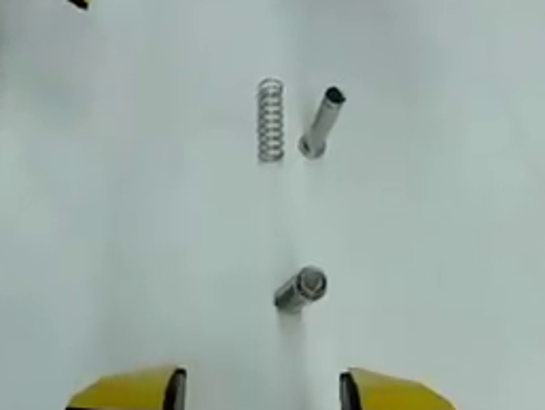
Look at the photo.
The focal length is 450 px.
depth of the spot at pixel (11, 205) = 23.6 centimetres
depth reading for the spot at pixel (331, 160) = 27.7 centimetres
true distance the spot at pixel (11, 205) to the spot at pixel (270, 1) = 23.4 centimetres
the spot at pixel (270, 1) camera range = 31.7 centimetres
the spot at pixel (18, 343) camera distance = 21.0 centimetres
